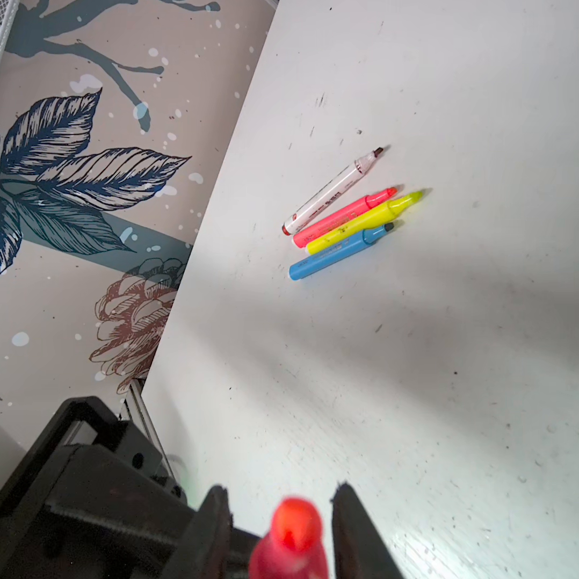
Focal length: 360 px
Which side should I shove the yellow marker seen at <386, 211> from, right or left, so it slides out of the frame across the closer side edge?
left
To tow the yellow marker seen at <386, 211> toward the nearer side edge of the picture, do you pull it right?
yes
